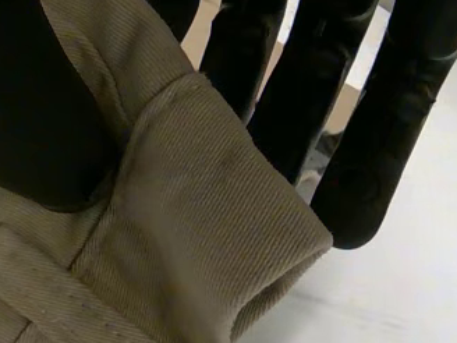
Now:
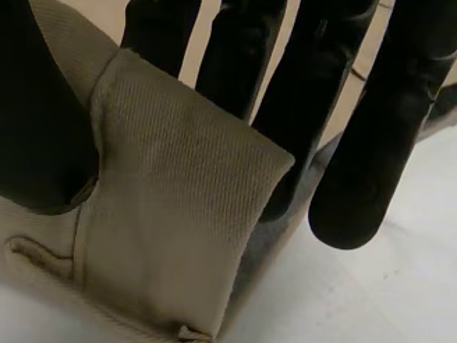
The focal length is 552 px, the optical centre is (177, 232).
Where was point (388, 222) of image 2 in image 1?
[305, 295]
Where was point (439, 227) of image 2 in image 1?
[364, 291]
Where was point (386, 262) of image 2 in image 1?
out of view
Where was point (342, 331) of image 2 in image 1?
out of view
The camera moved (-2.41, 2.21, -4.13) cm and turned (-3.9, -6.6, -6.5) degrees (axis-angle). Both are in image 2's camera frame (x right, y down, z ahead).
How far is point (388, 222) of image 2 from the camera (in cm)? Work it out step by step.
In image 1: (305, 295)
Lens distortion: small
With the camera's turn undone = (305, 295) rotated by (3.9, 6.6, 6.5) degrees = (367, 277)
Parallax in y = 277 − 222 = 55 px
Pixels from centre = 277 − 232 = 45 px
Depth = (focal length × move down − pixels from centre × move ahead) / parallax = (552 × 2.21 − 45 × (-4.13)) / 55 = (1219.92 − (-185.85)) / 55 = 1405.77 / 55 = 25.6 cm
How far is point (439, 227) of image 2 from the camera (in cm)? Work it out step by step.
In image 1: (364, 291)
Lens distortion: small
With the camera's turn undone = (364, 291) rotated by (3.9, 6.6, 6.5) degrees = (430, 280)
Parallax in y = 280 − 227 = 53 px
Pixels from centre = 280 − 232 = 48 px
Depth = (focal length × move down − pixels from centre × move ahead) / parallax = (552 × 2.21 − 48 × (-4.13)) / 53 = (1219.92 − (-198.24)) / 53 = 1418.16 / 53 = 26.8 cm
